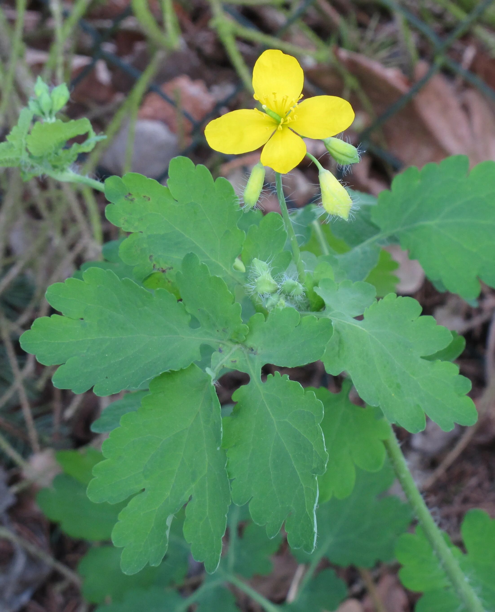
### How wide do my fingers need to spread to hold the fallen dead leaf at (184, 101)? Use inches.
Roughly 0.7 in

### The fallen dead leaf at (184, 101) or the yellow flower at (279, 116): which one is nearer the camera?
The yellow flower

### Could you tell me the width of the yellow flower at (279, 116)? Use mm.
Roughly 24 mm

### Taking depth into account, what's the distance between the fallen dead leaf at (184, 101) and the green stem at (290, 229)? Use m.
Roughly 0.113 m

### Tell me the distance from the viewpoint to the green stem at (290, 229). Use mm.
Roughly 129 mm

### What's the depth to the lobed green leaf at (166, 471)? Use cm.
Roughly 12.1 cm

